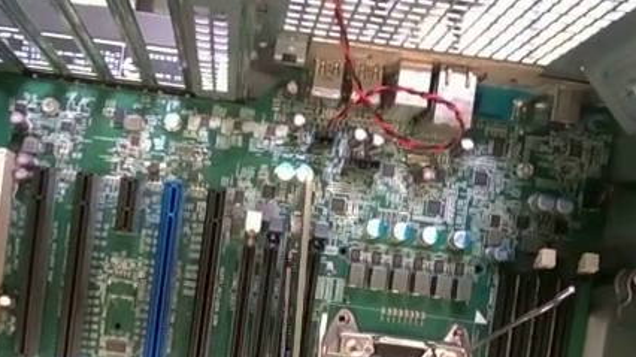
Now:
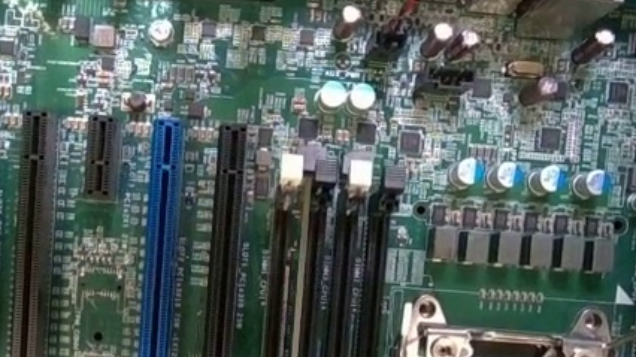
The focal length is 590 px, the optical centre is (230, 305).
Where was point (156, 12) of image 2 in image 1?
[169, 108]
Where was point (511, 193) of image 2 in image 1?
[405, 243]
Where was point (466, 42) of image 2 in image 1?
[375, 142]
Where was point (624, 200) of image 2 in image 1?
[483, 252]
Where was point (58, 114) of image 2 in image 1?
[99, 173]
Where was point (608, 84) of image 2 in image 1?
[474, 172]
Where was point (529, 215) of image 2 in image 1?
[417, 259]
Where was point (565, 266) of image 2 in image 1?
[439, 295]
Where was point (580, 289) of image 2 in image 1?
[450, 311]
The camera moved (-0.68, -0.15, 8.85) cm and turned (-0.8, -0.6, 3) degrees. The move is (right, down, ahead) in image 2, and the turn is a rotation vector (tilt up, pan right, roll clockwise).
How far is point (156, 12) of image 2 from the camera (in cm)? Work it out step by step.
Match in image 1: (169, 108)
Lens distortion: small
Corrected for the turn = (169, 108) rotated by (0.8, 0.6, -3) degrees = (164, 102)
Shift in y = 102 - 12 = 90 px
Pixels from centre = 102 - 305 = -203 px
Depth = (focal length * move down - pixels from centre * move ahead) / shift = (590 * (-0.15) - (-203) * 8.85) / 90 = (-88.5 - (-1796.55)) / 90 = 1708.05 / 90 = 19.0 cm
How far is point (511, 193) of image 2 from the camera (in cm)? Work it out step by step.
Match in image 1: (405, 243)
Lens distortion: small
Corrected for the turn = (405, 243) rotated by (0.8, 0.6, -3) degrees = (408, 225)
Shift in x = 408 - 511 = -103 px
Pixels from centre = 408 - 230 = 178 px
Depth = (focal length * move right - pixels from centre * move ahead) / shift = (590 * (-0.68) - 178 * 8.85) / (-103) = (-401.2 - 1575.3) / (-103) = -1976.5 / (-103) = 19.2 cm
